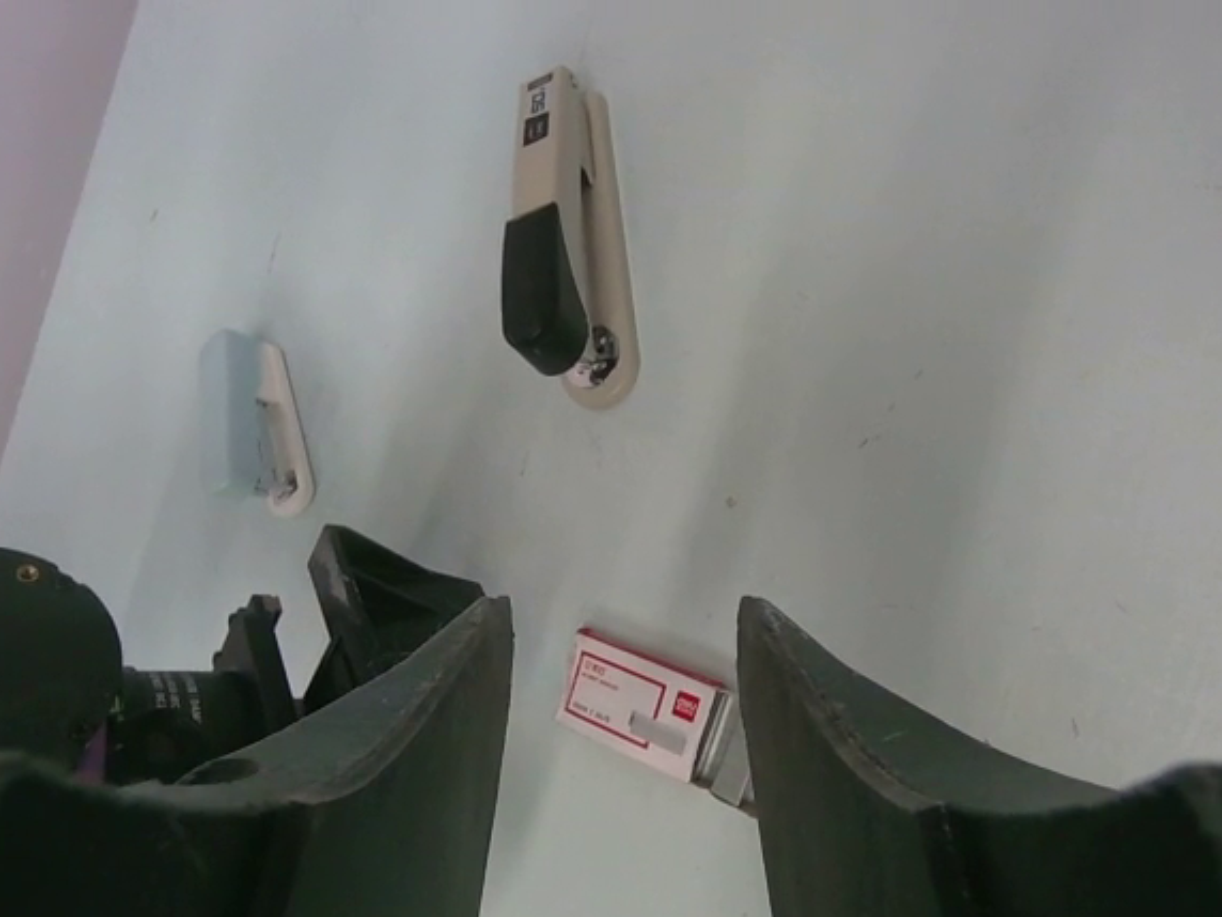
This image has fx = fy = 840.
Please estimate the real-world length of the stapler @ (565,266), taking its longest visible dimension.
15.0 cm.
